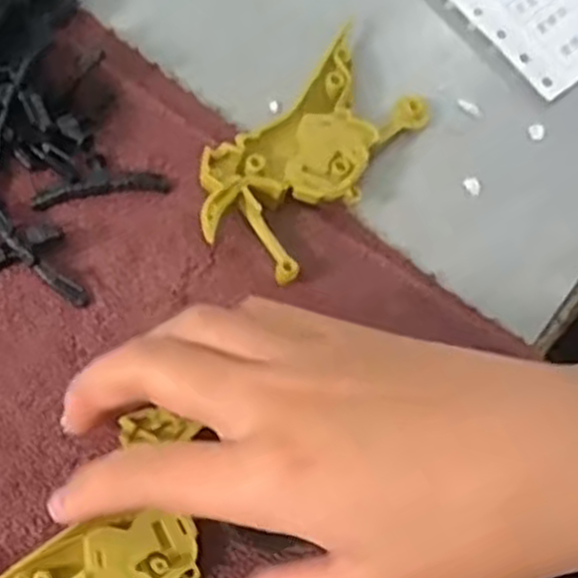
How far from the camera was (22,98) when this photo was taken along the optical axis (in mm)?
280

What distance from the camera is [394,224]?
30.7 centimetres

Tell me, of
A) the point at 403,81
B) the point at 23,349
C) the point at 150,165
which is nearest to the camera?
the point at 23,349

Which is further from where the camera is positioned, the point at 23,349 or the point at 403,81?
the point at 403,81

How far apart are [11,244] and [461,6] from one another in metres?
0.198

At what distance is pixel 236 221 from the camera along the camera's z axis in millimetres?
296

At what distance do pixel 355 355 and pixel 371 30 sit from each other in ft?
0.549

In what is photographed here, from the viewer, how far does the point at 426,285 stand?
29.5 centimetres

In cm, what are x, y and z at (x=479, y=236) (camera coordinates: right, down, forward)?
(6.7, -1.6, 31.1)

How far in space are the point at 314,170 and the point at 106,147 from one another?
77mm

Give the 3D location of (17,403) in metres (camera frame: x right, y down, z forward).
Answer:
(-0.092, 0.038, 0.258)

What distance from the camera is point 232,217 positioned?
0.297 meters

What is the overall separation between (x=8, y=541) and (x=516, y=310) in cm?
19.6

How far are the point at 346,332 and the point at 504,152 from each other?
0.427 ft

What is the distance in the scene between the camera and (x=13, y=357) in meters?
0.265

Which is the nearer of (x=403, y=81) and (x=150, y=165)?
(x=150, y=165)

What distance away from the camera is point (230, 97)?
323 millimetres

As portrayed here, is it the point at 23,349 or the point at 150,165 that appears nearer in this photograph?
the point at 23,349

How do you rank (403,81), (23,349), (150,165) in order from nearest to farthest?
(23,349) → (150,165) → (403,81)

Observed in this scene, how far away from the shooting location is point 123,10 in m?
0.333

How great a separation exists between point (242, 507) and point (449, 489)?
0.050 meters

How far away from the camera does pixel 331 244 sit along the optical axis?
297 mm

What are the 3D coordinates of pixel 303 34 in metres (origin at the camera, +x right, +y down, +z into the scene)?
(0.003, -0.096, 0.338)
